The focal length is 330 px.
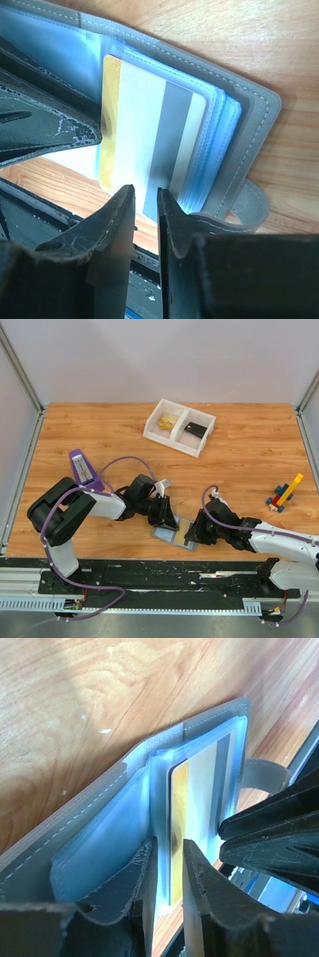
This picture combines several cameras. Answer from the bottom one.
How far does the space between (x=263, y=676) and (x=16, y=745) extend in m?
0.156

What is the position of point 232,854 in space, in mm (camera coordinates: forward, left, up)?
(169, -38, -30)

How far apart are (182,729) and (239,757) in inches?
2.02

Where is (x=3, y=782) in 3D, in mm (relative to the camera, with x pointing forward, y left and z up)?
(89, 42, 4)

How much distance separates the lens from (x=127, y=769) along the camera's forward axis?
0.123m

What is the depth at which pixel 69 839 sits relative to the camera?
0.360ft

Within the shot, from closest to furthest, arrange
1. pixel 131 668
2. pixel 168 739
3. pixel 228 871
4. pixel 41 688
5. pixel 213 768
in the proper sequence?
pixel 41 688, pixel 131 668, pixel 168 739, pixel 213 768, pixel 228 871

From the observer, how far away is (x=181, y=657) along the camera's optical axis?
0.423 ft

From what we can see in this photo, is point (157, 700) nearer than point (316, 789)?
Yes

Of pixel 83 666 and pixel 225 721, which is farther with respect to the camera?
pixel 225 721

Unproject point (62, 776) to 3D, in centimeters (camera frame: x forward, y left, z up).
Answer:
(10.4, 3.0, 0.7)

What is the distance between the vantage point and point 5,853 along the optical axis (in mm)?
96

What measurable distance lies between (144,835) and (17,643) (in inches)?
3.36

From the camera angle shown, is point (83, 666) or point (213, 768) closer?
point (83, 666)

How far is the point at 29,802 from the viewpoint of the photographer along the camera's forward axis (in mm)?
97

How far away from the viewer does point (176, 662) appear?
0.128 meters

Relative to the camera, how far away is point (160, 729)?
5.25 inches

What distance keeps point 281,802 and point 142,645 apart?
10.7 cm

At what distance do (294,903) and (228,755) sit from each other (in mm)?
562

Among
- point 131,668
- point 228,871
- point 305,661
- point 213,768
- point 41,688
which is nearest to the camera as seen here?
point 41,688

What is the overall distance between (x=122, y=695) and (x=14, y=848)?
60 millimetres

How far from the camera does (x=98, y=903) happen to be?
0.076 metres

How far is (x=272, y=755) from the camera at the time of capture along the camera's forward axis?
9.92 inches
